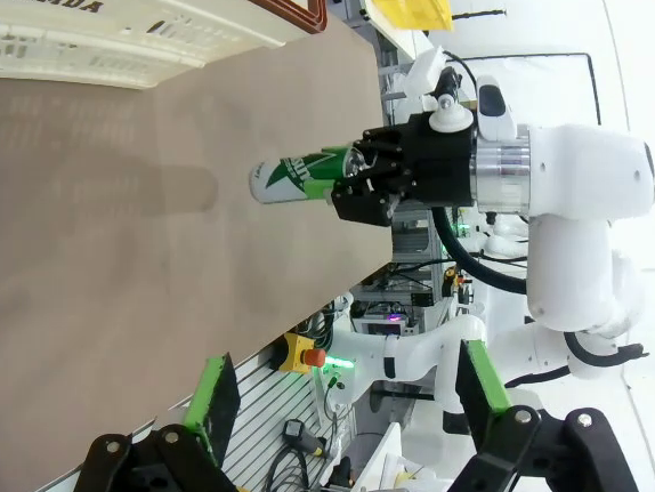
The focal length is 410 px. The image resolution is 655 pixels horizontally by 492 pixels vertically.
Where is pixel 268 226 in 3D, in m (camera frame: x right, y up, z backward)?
(-0.085, 0.028, -0.591)

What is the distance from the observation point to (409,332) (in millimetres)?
2916

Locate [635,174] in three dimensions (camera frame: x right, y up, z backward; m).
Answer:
(0.264, 0.062, -0.282)

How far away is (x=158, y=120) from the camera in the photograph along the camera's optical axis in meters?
0.400

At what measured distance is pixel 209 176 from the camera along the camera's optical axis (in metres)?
0.477

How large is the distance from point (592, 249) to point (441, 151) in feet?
0.578

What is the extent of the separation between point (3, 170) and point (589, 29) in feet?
15.335

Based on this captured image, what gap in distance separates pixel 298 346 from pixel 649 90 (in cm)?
433.6

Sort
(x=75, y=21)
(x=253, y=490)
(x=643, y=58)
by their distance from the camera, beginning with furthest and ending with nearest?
(x=643, y=58) → (x=253, y=490) → (x=75, y=21)

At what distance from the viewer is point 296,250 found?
662mm

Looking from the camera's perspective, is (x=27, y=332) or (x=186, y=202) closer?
(x=27, y=332)

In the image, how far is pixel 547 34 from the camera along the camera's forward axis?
3392 millimetres

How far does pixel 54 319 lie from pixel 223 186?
0.269 metres

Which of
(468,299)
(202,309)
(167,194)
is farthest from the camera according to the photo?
(468,299)

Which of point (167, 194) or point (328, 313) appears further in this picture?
point (328, 313)

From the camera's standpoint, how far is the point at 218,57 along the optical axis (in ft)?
1.076

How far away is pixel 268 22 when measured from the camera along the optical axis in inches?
10.31

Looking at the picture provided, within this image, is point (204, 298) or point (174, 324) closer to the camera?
point (174, 324)

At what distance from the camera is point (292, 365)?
0.816 metres

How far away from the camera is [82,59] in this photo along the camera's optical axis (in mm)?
261

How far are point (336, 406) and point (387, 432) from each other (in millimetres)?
309

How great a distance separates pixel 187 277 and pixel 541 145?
386 mm

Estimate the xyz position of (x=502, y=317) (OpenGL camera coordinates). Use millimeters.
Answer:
(1228, -503, -2693)
